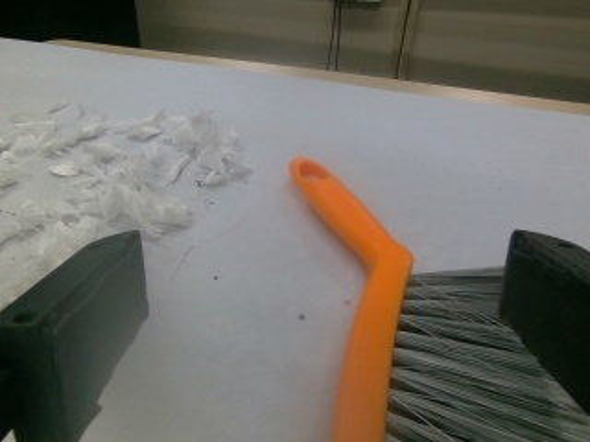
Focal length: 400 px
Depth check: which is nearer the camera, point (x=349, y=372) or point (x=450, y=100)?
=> point (x=349, y=372)
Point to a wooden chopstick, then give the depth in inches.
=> no wooden chopstick in view
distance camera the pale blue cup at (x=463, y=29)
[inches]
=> no pale blue cup visible
